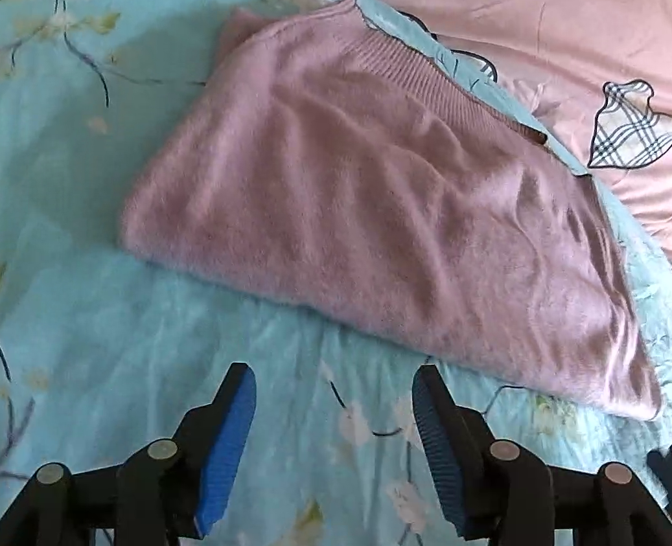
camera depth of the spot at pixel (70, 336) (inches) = 4.6
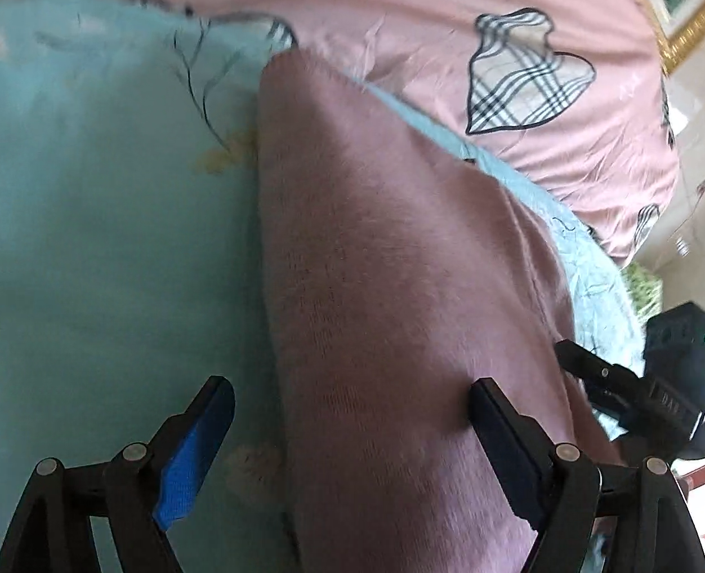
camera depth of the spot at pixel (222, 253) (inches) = 5.8
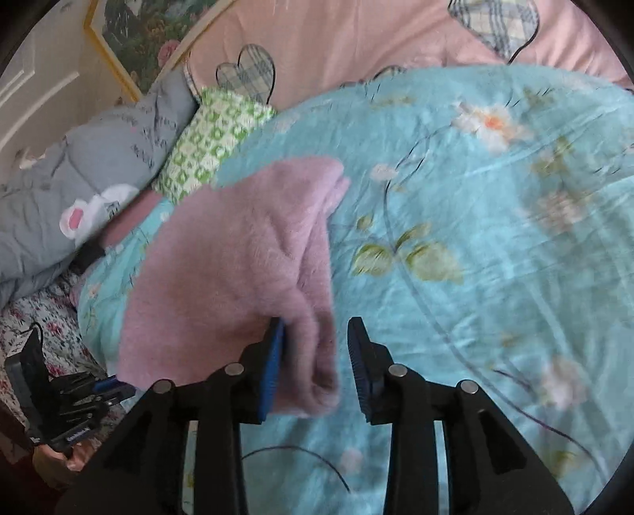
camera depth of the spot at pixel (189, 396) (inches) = 2.7
